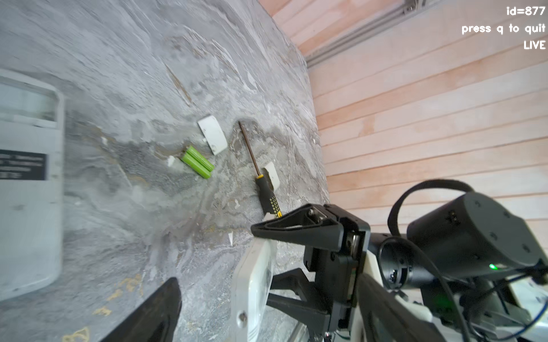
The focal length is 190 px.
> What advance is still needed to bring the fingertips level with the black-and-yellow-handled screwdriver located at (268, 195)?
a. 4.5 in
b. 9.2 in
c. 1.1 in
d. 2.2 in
b
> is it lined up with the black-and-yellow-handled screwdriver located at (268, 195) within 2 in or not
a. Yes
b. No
b
